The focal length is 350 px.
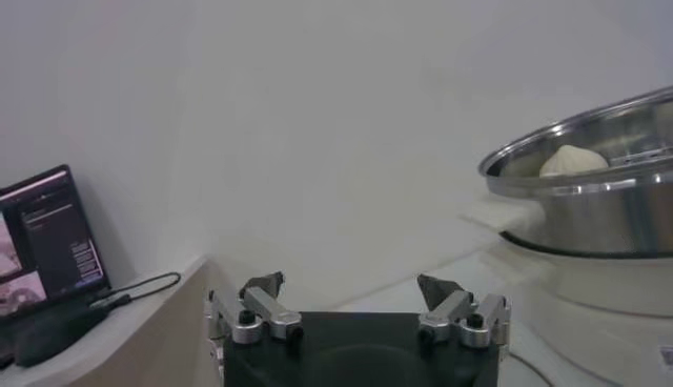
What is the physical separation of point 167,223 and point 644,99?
80.0cm

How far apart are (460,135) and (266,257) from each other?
44.9 centimetres

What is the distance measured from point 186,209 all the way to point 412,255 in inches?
18.22

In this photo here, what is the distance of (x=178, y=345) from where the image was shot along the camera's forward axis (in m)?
0.736

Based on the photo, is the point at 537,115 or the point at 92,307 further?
the point at 537,115

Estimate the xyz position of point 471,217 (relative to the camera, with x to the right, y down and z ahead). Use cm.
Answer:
(14.0, 2.3, 36.1)

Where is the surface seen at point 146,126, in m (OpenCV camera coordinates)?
(-0.373, -0.133, 0.670)

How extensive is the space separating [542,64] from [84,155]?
892 mm

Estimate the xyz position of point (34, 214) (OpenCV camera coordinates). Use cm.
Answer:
(-59.1, 3.7, 66.6)

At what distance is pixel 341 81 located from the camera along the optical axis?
2.123 ft

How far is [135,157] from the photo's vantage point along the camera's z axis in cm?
68.0

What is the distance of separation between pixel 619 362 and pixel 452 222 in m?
0.384

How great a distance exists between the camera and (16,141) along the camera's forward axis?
67.9 centimetres

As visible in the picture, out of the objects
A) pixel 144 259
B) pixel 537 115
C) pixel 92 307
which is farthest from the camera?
pixel 144 259

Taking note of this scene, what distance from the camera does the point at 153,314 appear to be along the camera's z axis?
474 millimetres

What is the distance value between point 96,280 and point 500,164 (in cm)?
74.1

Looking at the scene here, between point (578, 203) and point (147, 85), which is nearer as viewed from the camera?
point (578, 203)

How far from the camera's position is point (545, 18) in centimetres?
61.2

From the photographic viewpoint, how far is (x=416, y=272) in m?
0.696

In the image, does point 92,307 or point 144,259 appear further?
point 144,259

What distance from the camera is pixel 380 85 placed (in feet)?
2.120

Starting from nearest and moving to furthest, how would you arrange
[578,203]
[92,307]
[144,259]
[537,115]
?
[578,203], [92,307], [537,115], [144,259]

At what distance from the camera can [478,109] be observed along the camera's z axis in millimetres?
647
